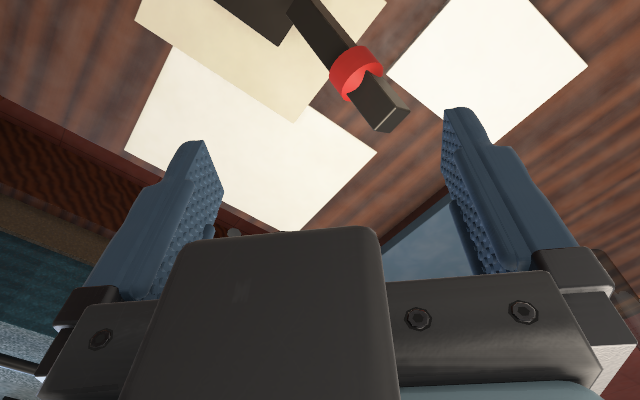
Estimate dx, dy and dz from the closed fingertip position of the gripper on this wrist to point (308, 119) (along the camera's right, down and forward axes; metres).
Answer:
(-0.020, -0.110, 0.447)

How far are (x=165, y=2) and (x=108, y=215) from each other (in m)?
1.148

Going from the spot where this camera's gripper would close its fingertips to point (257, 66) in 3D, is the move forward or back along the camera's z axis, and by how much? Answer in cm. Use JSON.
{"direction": "forward", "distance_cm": 39.1}

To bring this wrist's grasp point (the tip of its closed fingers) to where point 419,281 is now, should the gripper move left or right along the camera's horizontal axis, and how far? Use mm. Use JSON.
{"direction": "right", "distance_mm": 17}

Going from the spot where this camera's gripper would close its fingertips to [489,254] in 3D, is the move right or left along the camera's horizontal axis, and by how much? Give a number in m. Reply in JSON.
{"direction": "right", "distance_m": 0.045}

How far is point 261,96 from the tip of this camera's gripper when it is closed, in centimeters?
45.2

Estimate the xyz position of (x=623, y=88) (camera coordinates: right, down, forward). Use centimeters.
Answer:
(45.2, -16.6, 56.3)

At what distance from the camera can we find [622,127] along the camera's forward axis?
604 mm

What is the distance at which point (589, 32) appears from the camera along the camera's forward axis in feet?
1.686

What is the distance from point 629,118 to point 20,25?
91.2cm

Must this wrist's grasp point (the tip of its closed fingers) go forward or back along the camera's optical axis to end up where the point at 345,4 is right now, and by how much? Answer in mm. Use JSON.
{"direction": "forward", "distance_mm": 338}

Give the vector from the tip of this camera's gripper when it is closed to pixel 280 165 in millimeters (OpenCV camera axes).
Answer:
(-71, -41, 506)

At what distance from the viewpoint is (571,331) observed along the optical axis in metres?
0.061

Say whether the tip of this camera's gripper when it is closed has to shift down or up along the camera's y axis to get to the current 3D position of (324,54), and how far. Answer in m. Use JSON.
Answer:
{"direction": "up", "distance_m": 0.113}

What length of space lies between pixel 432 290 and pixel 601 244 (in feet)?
2.958

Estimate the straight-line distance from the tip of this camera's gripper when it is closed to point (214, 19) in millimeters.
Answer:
441

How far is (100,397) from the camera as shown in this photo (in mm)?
66

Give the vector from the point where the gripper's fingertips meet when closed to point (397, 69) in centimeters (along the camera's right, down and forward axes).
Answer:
(10.9, -16.7, 38.3)

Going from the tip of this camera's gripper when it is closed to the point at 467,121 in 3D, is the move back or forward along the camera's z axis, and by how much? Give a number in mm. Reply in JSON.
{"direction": "back", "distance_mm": 25}

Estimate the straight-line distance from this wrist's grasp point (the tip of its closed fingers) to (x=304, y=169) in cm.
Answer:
51.3
